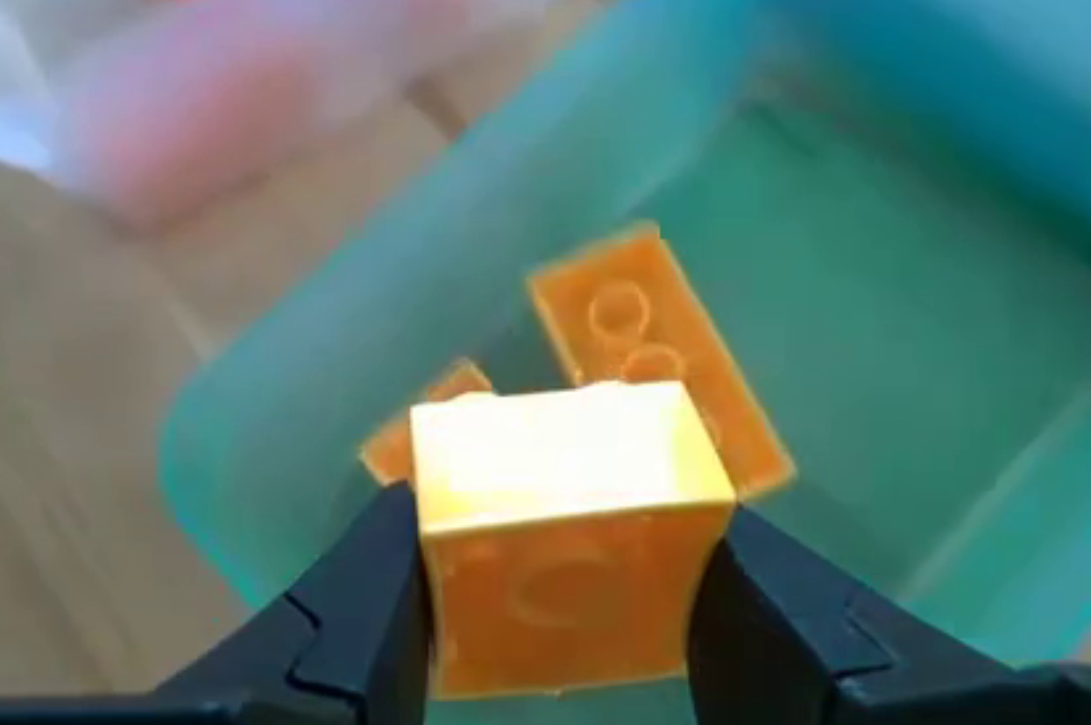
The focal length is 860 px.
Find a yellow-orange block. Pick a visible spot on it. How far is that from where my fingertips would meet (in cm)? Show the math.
Where the fingertips would meet: pixel (549, 524), depth ≈ 10.9 cm
Yellow-orange block: pixel (574, 495), depth ≈ 8.8 cm
Ahead = object depth − fingertip depth = 8.8 − 10.9 = -2.1 cm
Right of the fingertips ≈ 0.1 cm
Down from the fingertips ≈ -0.7 cm
Total distance = √(ahead² + right² + down²) = √((-2.1)² + 0.1² + (-0.7)²) = 2.2 cm
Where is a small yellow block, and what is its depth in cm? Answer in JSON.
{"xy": [387, 458], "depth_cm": 18.5}
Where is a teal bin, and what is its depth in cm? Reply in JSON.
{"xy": [942, 143], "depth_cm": 21.5}
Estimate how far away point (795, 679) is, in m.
0.07
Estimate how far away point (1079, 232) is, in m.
0.20
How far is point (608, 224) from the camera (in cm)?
22.1
